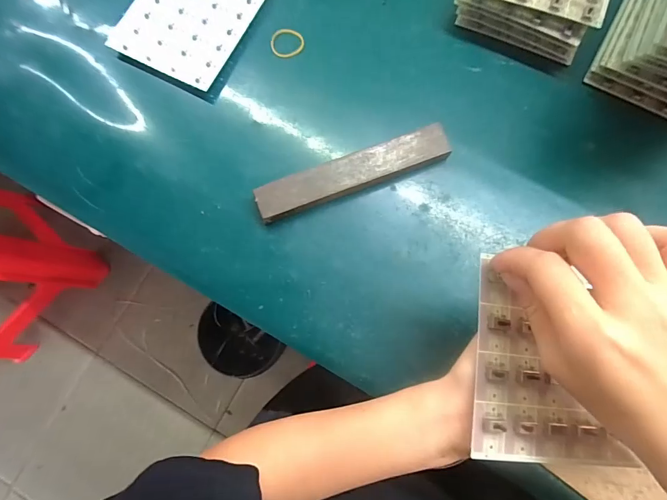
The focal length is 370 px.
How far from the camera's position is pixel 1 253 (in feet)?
2.605

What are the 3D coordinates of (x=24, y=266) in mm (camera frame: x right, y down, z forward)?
(-724, 39, 857)

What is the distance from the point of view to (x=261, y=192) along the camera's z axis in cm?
34.2

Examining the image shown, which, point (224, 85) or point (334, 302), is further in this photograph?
point (224, 85)

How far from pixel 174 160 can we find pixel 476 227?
305 mm

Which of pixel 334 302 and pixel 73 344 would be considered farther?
pixel 73 344

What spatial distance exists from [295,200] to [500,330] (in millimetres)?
203

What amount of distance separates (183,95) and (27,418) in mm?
1098

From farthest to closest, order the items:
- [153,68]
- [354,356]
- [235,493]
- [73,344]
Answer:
[73,344] → [153,68] → [354,356] → [235,493]

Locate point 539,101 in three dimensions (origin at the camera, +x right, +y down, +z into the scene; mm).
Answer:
(210, -151, 371)

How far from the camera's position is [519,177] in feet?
1.173

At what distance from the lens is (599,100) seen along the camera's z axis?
1.215ft

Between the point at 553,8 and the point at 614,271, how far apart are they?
0.958 feet

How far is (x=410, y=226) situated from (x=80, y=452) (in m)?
1.171

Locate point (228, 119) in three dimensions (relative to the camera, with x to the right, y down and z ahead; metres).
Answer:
(-0.106, -0.132, 0.371)

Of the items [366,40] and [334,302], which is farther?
[366,40]

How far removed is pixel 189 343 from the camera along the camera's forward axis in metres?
1.004

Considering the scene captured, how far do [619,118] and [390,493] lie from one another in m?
0.441

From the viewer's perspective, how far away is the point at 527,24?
35.4 centimetres

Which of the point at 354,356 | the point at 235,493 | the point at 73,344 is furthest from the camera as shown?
the point at 73,344

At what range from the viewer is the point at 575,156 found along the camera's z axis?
36.2cm

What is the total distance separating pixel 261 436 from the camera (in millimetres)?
291

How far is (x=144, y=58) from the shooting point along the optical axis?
37.9cm
